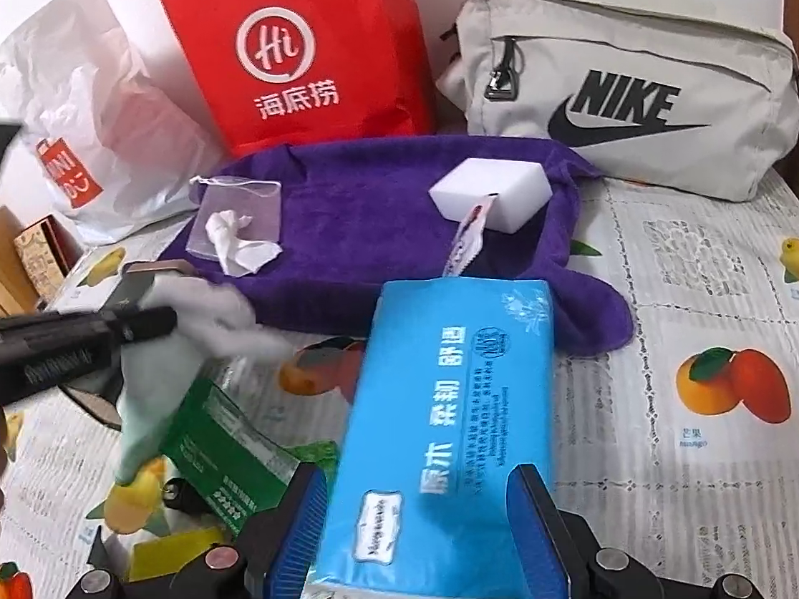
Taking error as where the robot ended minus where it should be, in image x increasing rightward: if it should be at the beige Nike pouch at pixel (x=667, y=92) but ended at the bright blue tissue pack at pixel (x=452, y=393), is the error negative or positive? negative
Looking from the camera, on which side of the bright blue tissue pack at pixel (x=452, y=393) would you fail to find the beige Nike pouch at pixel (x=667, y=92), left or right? left
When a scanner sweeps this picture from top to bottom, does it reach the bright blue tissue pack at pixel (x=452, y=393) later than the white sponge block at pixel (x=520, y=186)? yes
